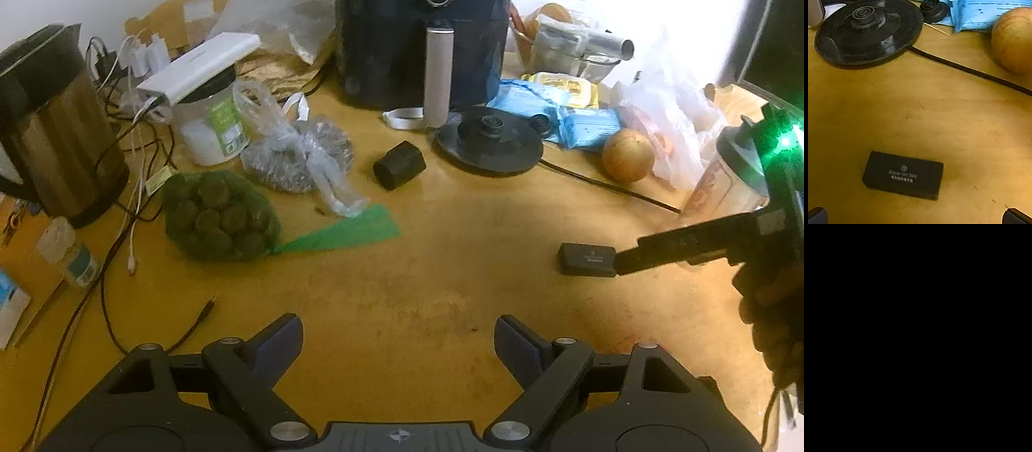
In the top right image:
For a 7.6 cm opening, is the small flat black box seen at <903, 175> narrow enough? yes
What is the maximum extent of the small flat black box seen at <903, 175>? Report lengths in cm. 6.9 cm
From where this photo was taken, how far away is the onion seen at <1025, 39>? Report lengths in cm. 24.2 cm
